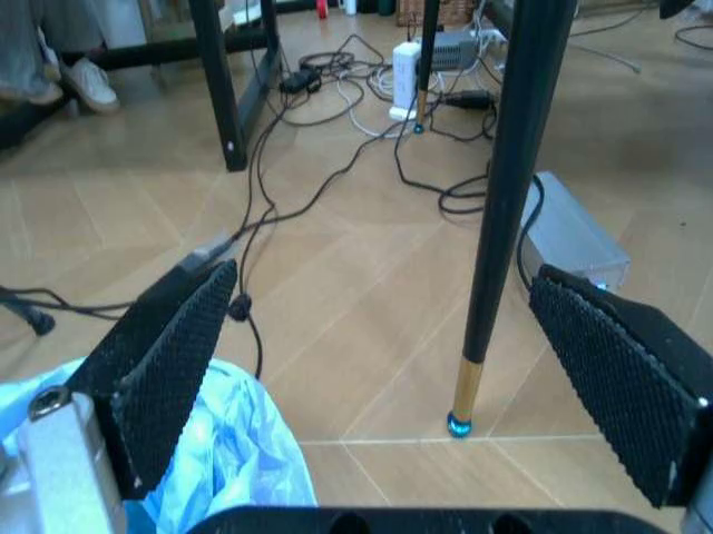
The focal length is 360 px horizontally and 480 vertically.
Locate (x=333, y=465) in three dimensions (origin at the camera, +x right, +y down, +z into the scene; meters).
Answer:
(-0.027, 0.194, 0.472)

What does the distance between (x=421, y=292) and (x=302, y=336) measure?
222mm

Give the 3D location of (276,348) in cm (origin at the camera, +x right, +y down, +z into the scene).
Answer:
(-13.0, 10.1, 60.5)

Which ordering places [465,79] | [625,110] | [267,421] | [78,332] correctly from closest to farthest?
1. [267,421]
2. [78,332]
3. [625,110]
4. [465,79]

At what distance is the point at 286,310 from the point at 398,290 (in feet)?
0.68

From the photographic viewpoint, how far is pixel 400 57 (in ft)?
3.49

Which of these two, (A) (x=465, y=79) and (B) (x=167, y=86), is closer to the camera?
(A) (x=465, y=79)

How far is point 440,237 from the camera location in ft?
2.46

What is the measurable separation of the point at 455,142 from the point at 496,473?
734 mm

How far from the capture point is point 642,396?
8.2 centimetres

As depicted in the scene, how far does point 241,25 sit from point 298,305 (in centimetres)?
182.5

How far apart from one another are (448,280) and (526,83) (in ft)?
1.29

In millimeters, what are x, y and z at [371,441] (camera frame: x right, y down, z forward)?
(24, 176, 489)

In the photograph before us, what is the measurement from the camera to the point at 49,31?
4.316 feet

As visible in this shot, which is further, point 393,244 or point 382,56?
point 382,56

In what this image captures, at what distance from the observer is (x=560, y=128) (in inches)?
39.65

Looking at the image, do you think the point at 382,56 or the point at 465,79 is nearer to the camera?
the point at 465,79

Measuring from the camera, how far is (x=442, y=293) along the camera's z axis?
0.65 m

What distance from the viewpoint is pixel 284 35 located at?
79.80 inches

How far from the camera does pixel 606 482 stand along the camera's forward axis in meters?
0.43

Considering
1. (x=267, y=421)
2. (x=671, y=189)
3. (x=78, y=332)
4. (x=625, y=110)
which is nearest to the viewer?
(x=267, y=421)

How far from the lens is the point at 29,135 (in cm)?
139.7

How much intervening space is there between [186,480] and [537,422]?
441 mm
